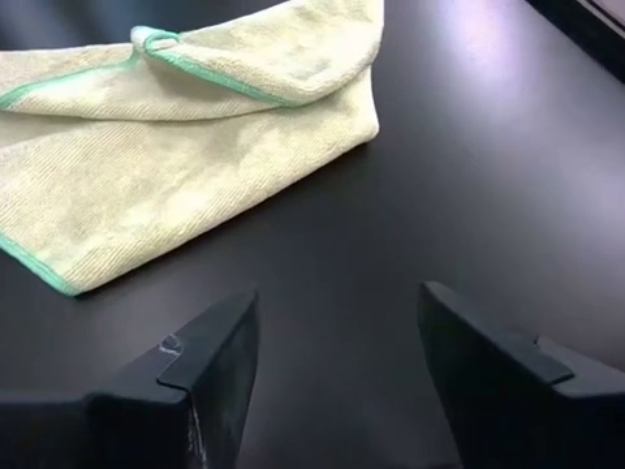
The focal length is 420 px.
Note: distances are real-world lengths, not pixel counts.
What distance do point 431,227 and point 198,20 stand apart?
256mm

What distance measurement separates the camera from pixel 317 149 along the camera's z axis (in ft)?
0.92

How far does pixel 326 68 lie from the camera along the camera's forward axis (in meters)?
0.28

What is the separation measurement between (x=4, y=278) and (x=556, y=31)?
1.550ft

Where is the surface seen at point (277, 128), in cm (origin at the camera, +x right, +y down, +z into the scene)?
(-2.3, -7.0, 28.0)

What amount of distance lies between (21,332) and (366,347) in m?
0.19

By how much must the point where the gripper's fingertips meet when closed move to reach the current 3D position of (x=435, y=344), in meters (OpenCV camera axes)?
(0.019, 0.007, -0.012)

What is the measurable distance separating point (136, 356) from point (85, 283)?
0.167 ft

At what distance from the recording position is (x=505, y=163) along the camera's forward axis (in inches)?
12.10

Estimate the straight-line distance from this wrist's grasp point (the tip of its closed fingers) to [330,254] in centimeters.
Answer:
15.5

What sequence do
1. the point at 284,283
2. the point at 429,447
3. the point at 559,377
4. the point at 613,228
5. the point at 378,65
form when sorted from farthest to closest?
the point at 378,65
the point at 613,228
the point at 284,283
the point at 429,447
the point at 559,377

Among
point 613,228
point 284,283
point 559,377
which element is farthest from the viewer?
point 613,228

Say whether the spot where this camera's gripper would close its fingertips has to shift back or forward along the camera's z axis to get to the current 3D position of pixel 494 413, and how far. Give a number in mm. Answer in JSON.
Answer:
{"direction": "back", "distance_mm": 35}

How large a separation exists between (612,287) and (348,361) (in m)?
0.18

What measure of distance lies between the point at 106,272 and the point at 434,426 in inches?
7.85

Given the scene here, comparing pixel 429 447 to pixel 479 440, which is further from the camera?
pixel 429 447

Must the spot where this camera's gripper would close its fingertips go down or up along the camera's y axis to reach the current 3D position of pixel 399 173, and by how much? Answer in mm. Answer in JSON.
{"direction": "up", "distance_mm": 61}

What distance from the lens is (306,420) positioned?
22.1 cm

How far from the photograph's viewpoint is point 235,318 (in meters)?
0.08

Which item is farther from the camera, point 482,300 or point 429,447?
point 482,300

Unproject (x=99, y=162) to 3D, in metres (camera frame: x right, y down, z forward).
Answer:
(-0.136, -0.046, 0.269)

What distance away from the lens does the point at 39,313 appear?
9.20 inches

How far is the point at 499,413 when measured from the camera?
0.07 m

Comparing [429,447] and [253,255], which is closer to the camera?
[429,447]

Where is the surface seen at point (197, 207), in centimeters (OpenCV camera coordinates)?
(-7.0, -1.6, 25.6)

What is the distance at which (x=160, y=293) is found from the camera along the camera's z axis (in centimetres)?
24.5

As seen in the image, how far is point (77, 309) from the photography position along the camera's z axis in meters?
0.24
